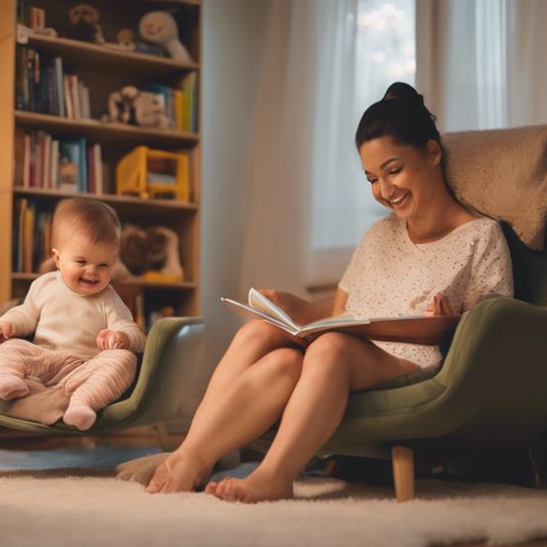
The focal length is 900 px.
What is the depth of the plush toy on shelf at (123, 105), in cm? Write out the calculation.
Edge pixels: (126, 85), (126, 124)
Real size ≈ 16.4 cm
Apparent size = 124 - 85 = 39 px
Depth = focal length * real size / apparent size = 900 * 16.4 / 39 = 378.5 cm
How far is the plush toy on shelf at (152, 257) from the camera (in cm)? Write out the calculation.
Edge pixels: (119, 256), (181, 255)
Real size ≈ 26.2 cm
Apparent size = sqrt((181 - 119)^2 + (256 - 255)^2) = 62 px
Depth = focal length * real size / apparent size = 900 * 26.2 / 62 = 380.3 cm
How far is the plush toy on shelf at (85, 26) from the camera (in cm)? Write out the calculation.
Edge pixels: (85, 4), (85, 41)
Real size ≈ 15.7 cm
Apparent size = 41 - 4 = 37 px
Depth = focal length * real size / apparent size = 900 * 15.7 / 37 = 381.9 cm
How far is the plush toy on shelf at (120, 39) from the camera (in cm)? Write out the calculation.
Edge pixels: (104, 43), (136, 43)
Real size ≈ 13.6 cm
Apparent size = 136 - 104 = 32 px
Depth = focal length * real size / apparent size = 900 * 13.6 / 32 = 382.5 cm
